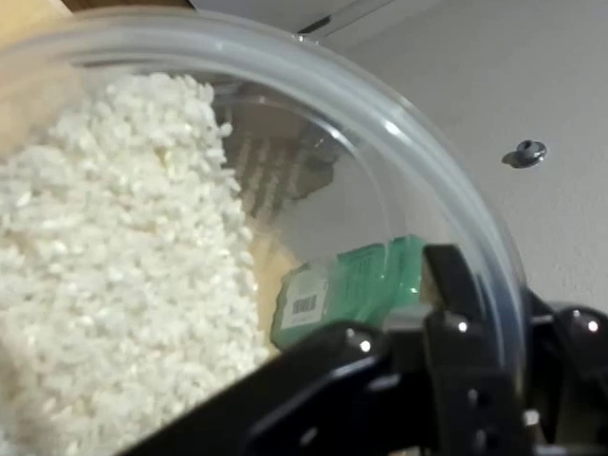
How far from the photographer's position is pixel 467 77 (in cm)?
187.4

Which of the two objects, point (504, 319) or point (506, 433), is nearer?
point (506, 433)

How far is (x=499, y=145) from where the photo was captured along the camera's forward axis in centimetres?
154.4

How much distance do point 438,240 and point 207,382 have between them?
0.08 meters

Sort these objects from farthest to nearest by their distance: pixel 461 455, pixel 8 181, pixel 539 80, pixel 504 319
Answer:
pixel 539 80, pixel 8 181, pixel 504 319, pixel 461 455

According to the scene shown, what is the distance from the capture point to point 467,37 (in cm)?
209.1

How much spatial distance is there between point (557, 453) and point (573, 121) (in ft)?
4.91

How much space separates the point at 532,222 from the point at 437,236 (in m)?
1.21

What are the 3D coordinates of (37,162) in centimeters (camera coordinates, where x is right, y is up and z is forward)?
(-6.4, 1.6, 17.1)

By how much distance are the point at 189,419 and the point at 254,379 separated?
1.3 centimetres

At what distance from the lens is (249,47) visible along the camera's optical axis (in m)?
0.14

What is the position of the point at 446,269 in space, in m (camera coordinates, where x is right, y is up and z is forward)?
(0.031, -0.009, 0.151)

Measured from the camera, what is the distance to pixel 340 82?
0.14m

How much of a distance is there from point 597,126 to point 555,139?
0.09 m

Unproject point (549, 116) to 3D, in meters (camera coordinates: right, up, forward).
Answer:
(0.549, 0.251, 1.531)

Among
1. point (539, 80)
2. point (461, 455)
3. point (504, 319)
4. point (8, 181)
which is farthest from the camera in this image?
point (539, 80)

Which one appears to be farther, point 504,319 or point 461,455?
point 504,319

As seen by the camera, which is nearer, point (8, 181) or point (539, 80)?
point (8, 181)

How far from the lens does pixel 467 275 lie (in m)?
0.15

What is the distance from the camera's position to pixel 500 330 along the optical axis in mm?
138

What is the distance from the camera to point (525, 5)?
2045 mm

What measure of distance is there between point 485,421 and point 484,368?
0.053 feet

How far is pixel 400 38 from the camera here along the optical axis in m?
2.41
